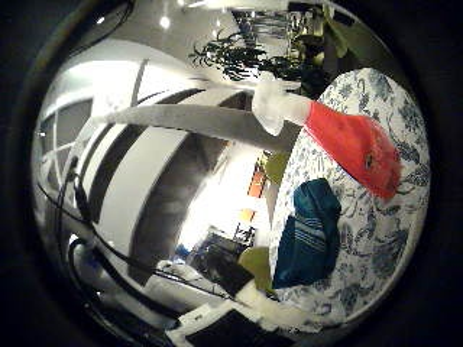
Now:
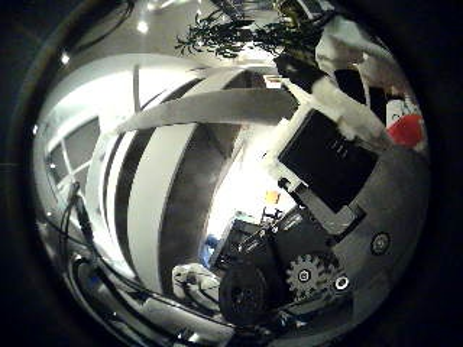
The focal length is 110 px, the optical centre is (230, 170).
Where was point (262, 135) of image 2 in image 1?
[246, 154]
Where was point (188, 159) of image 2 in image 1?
[174, 165]
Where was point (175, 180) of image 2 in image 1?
[158, 182]
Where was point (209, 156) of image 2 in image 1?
[193, 165]
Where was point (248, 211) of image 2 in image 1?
[220, 227]
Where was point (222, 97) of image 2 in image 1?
[217, 114]
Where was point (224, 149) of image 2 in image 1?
[209, 161]
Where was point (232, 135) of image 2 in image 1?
[218, 149]
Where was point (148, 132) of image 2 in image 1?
[139, 129]
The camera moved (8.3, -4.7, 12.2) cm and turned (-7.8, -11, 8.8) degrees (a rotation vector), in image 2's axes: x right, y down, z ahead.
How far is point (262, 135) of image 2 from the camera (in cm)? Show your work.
Match in image 1: (246, 154)
Lens distortion: small
Corrected for the turn = (246, 154) rotated by (7.8, 11, -8.8) degrees = (265, 133)
Disparity in x = 265 - 262 = 3 px, too small to triangulate
Estimated depth ≈ 562.9 cm
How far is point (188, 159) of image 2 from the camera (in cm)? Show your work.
Match in image 1: (174, 165)
Lens distortion: small
Corrected for the turn = (174, 165) rotated by (7.8, 11, -8.8) degrees = (197, 157)
Disparity in x = 197 - 188 = 9 px, too small to triangulate
Estimated depth ≈ 200.4 cm
